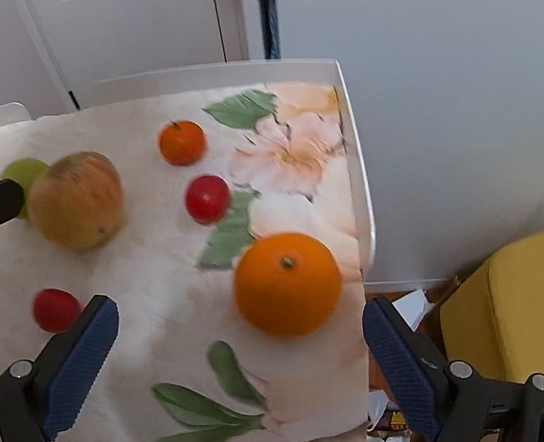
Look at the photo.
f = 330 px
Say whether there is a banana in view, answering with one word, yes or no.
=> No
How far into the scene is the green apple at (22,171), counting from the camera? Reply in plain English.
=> The estimated depth of the green apple at (22,171) from the camera is 206 millimetres.
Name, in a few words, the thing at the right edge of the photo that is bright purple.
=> It's yellow, not purple.
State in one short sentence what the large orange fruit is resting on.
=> The large orange fruit is on a surface with a floral pattern.
